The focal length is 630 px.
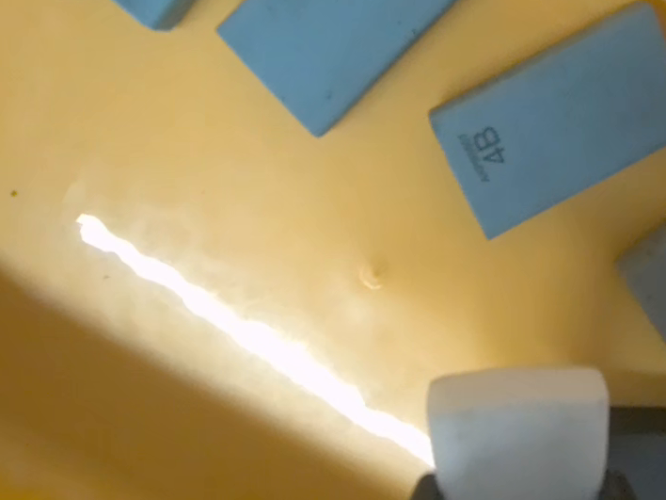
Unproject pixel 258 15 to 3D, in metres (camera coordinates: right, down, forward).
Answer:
(-0.012, -0.038, 0.113)

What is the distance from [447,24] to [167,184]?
6.1 centimetres

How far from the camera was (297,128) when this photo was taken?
127 mm

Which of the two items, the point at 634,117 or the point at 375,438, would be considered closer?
the point at 634,117

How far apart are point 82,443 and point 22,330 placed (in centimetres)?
2.4

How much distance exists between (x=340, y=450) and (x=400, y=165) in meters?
0.058

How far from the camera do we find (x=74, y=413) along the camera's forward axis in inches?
6.08

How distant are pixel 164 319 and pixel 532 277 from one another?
74mm

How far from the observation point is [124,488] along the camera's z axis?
0.513 ft

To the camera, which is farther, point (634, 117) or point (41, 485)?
point (41, 485)

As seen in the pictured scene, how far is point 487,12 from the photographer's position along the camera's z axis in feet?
0.368

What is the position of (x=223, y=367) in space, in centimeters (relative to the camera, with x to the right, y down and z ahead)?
(-2.0, 2.1, 14.5)

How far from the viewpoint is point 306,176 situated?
12.9 cm

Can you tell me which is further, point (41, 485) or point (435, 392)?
point (41, 485)

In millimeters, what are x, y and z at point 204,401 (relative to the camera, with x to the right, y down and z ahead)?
(-23, 27, 148)

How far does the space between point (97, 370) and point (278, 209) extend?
0.048m

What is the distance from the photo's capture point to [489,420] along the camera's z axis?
0.282 feet

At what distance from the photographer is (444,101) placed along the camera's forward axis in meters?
0.119

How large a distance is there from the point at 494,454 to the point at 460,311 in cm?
4.5

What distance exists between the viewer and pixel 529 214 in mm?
112

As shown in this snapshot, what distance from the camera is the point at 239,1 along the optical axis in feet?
0.402
